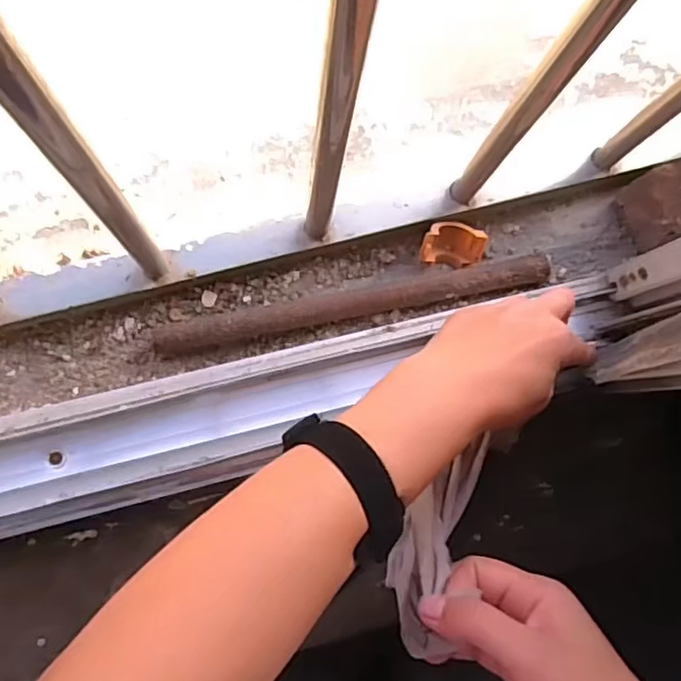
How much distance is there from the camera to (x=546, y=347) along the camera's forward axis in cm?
37.1

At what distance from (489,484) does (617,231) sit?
23.3 centimetres

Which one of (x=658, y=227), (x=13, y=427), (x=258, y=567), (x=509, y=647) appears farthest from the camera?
(x=658, y=227)

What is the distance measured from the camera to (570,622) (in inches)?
12.58

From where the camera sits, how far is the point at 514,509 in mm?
479

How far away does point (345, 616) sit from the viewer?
1.487 ft

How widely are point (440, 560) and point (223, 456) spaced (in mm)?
168

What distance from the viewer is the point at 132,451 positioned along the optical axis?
0.44 m

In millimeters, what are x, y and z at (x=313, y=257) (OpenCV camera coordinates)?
(-21, -64, 478)

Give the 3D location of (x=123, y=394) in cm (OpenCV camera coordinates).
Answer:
(-15.4, 3.8, 44.0)

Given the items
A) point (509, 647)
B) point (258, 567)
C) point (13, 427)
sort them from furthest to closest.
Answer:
1. point (13, 427)
2. point (509, 647)
3. point (258, 567)

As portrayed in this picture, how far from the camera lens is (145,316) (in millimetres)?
463

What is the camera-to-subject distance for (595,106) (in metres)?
0.53

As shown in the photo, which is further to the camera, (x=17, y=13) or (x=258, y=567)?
(x=17, y=13)

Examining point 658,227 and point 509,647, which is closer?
point 509,647

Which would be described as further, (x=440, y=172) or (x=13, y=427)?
(x=440, y=172)

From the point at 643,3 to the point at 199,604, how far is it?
2.032ft

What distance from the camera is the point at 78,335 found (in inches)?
17.99

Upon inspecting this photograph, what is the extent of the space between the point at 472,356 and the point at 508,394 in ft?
0.10

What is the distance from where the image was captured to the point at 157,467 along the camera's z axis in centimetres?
43.6

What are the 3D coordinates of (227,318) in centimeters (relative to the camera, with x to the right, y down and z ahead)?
(-8.2, -1.6, 45.0)

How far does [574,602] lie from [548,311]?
17.7 centimetres

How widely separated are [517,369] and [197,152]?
0.30 metres
